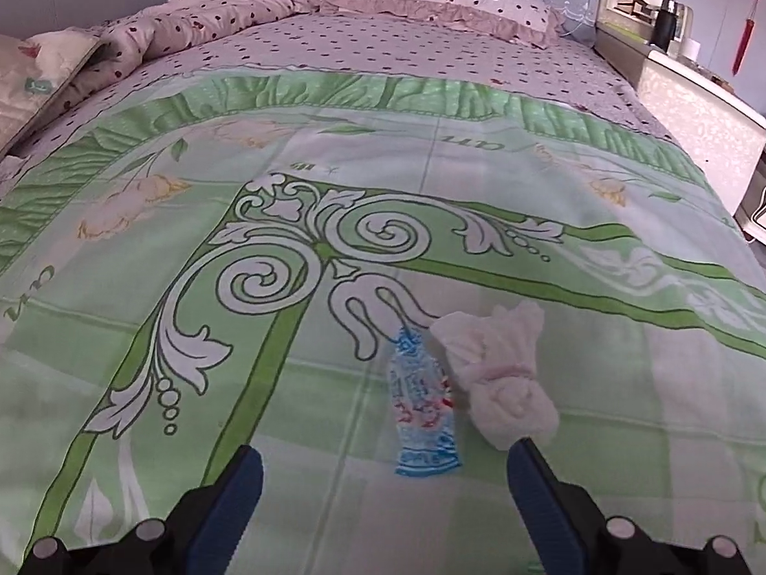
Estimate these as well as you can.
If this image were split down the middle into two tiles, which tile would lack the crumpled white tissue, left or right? left
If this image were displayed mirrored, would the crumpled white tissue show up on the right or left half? left
